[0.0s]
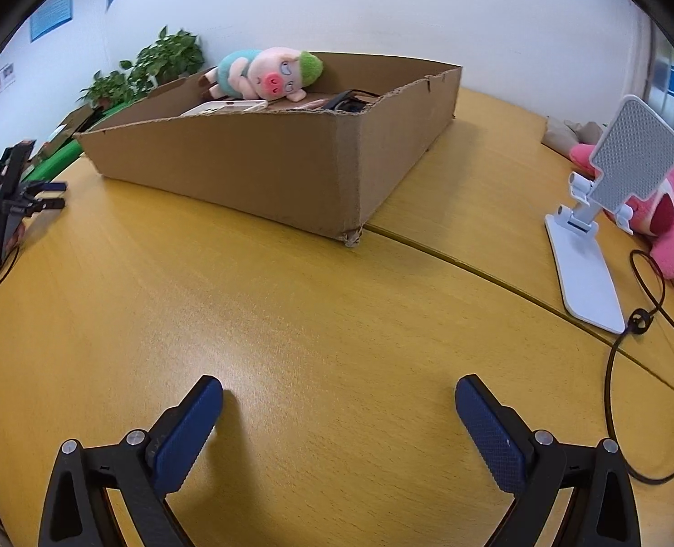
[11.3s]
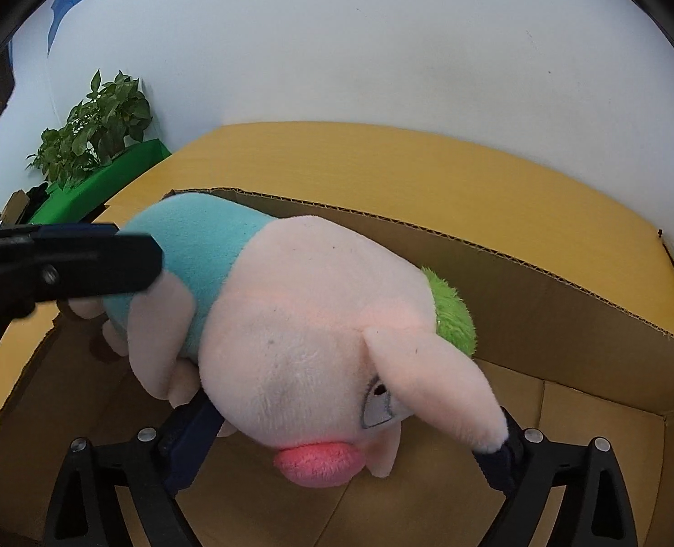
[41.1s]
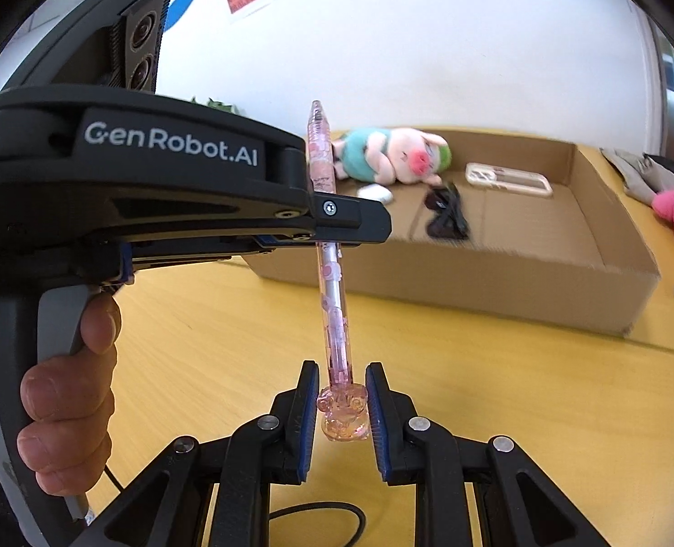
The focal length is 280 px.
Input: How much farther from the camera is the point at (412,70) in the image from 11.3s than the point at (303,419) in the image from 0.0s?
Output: 29.5 centimetres
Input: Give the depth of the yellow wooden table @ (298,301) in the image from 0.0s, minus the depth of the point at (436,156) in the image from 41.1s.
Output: -25.6 centimetres
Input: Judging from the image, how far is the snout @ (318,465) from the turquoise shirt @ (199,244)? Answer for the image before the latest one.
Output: 8.1 centimetres
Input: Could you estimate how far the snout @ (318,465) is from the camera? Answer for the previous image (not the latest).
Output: 6.3 centimetres
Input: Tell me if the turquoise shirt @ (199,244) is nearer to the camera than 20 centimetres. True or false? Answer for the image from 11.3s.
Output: True
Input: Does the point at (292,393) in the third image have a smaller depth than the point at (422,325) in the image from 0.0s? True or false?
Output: True
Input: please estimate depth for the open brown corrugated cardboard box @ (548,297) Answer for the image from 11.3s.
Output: 9.3 centimetres
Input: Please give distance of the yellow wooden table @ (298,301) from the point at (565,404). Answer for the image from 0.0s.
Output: 15.7 centimetres
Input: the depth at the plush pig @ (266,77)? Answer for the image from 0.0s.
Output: 36.0 centimetres
